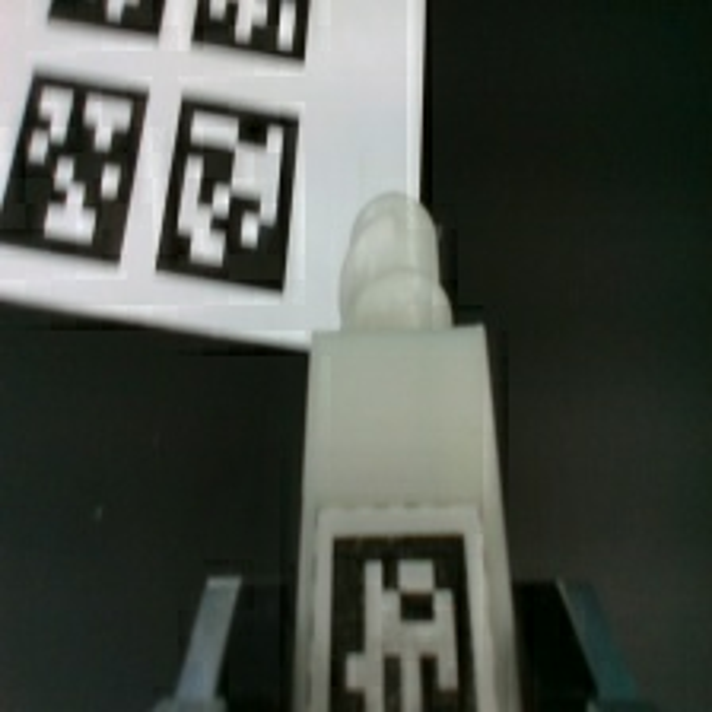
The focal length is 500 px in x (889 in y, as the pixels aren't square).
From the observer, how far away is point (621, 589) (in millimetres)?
168

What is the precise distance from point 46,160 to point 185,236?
5.8 cm

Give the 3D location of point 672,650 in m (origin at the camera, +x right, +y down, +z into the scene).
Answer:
(0.102, 0.055, 0.165)

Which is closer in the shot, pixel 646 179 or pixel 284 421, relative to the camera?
pixel 284 421

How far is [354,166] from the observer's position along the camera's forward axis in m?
0.20

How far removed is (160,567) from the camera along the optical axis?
163 mm

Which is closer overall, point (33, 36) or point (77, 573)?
point (77, 573)

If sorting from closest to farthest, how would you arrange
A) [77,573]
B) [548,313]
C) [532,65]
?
[77,573] < [548,313] < [532,65]

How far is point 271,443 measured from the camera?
0.17 m

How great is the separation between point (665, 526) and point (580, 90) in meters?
0.10

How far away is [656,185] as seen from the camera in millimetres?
202

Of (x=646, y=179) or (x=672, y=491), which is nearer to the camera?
(x=672, y=491)

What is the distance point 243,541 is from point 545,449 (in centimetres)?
10.6

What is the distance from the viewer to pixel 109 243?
7.36 inches

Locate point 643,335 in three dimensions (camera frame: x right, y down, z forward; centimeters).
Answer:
(10.5, -0.3, 18.8)

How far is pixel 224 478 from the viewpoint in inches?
6.69

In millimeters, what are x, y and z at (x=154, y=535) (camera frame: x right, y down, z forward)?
(-68, 34, 165)

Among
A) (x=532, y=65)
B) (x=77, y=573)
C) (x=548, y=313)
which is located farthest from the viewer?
(x=532, y=65)

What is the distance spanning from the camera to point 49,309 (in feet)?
0.59

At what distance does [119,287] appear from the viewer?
0.602 ft

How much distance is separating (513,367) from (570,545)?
0.128 feet

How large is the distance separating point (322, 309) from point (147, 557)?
0.07 metres

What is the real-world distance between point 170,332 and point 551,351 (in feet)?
0.46
